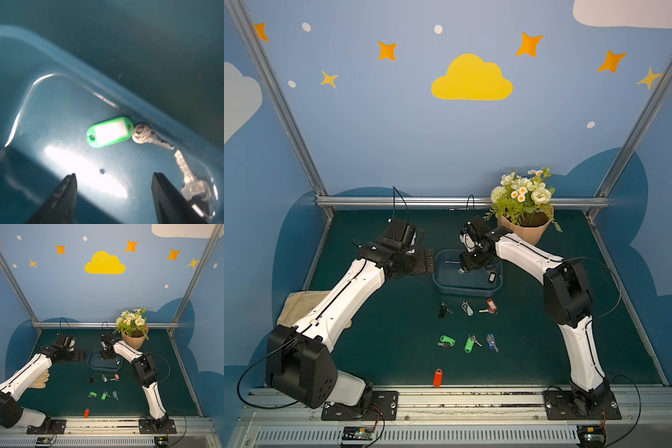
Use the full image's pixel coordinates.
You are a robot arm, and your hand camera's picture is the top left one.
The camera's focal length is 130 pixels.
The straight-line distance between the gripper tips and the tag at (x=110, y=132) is 0.05m.
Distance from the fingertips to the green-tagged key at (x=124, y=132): 0.05m.
